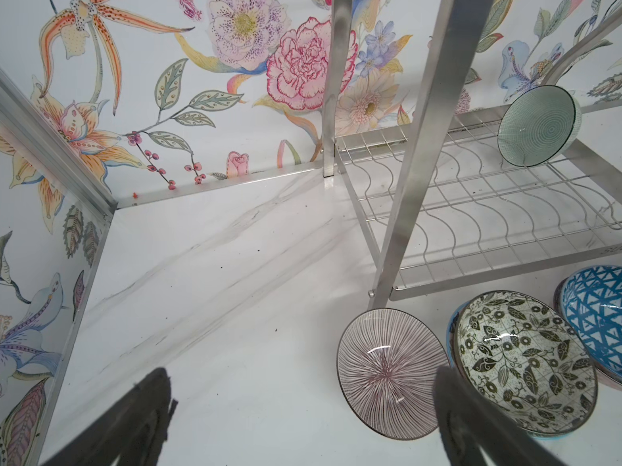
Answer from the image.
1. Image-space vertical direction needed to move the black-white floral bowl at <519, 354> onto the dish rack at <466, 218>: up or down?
up
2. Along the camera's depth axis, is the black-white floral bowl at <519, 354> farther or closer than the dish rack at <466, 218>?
closer
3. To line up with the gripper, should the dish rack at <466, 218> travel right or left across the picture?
left
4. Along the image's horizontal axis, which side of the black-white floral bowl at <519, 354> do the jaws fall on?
left
